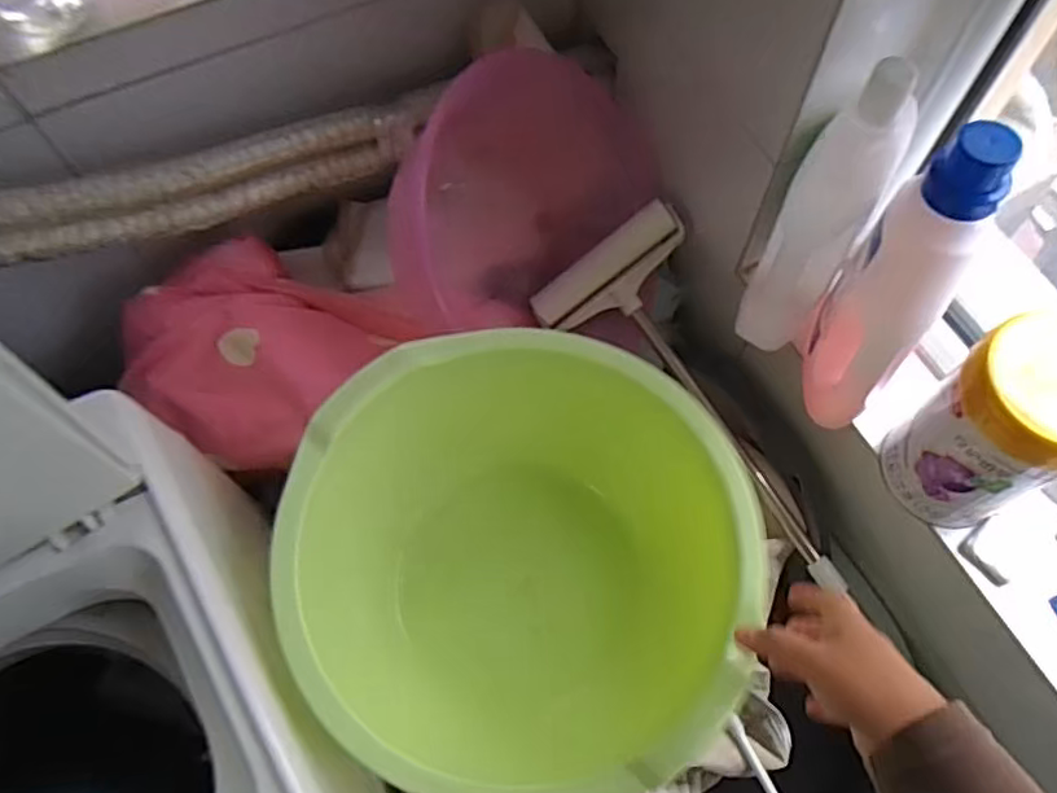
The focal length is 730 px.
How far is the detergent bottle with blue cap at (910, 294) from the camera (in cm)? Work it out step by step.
Endpoints: (1013, 128), (809, 416)
True size ~ 31.2 cm
Apparent size = sqrt((1013 - 809)**2 + (416 - 128)**2) = 353 px
Depth = focal length * true size / apparent size = 730 * 31.2 / 353 = 64.5 cm
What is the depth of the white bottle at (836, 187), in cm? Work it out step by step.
Endpoints: (912, 66), (746, 342)
True size ~ 29.9 cm
Apparent size = sqrt((912 - 746)**2 + (342 - 66)**2) = 322 px
Depth = focal length * true size / apparent size = 730 * 29.9 / 322 = 67.8 cm
